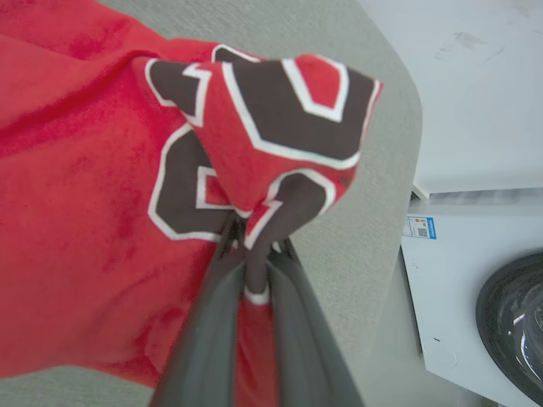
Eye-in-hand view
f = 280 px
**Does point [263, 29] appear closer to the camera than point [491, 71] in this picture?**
Yep

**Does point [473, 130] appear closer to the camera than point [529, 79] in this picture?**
Nope

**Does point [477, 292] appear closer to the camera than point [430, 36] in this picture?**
Nope

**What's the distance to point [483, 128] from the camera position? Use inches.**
Approximately 24.1 inches

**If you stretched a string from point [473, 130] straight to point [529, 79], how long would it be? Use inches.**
Approximately 5.9 inches

